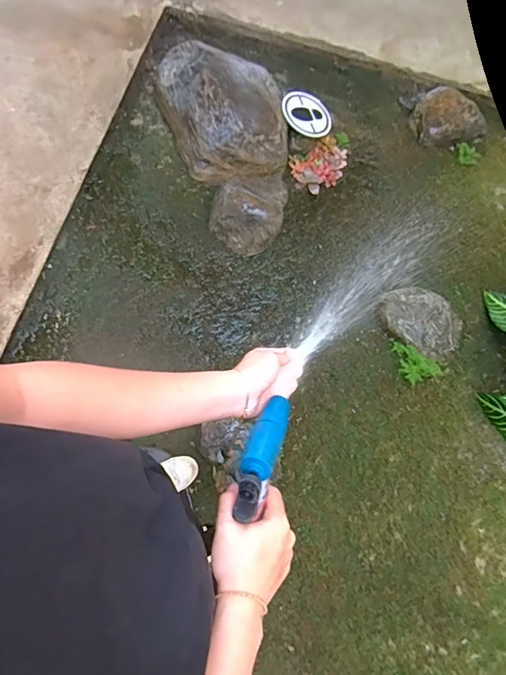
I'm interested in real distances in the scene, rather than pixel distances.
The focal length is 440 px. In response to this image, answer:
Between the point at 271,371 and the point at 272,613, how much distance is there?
0.88 m

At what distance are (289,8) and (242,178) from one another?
77.4 centimetres

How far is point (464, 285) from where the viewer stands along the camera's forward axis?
129.0cm

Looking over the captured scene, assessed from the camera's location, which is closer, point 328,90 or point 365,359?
point 365,359

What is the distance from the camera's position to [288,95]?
140.0cm

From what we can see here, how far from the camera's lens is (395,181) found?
1.44m

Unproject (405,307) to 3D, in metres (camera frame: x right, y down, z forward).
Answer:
(0.428, -0.083, 1.223)

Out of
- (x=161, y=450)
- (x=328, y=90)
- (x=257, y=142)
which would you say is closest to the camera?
(x=161, y=450)

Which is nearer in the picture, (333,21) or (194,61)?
(194,61)

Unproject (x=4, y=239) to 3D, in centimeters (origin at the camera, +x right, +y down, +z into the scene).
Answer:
(-75.0, -29.4, 131.4)

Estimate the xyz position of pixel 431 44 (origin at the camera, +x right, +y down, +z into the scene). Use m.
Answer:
(0.659, -1.081, 1.607)

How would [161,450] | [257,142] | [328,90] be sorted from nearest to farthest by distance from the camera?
[161,450], [257,142], [328,90]

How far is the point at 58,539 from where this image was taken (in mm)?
204

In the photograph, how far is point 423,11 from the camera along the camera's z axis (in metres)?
1.65

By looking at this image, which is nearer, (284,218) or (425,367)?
(425,367)

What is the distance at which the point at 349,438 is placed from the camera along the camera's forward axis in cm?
115.5

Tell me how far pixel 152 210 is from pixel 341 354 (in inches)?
29.61

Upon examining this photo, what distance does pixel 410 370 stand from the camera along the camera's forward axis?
1184 millimetres

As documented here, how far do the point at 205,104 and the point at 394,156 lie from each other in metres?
0.65

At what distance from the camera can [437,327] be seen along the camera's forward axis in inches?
47.46

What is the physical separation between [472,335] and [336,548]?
0.70 meters

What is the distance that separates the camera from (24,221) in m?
1.34

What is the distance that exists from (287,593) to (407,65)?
175.8cm
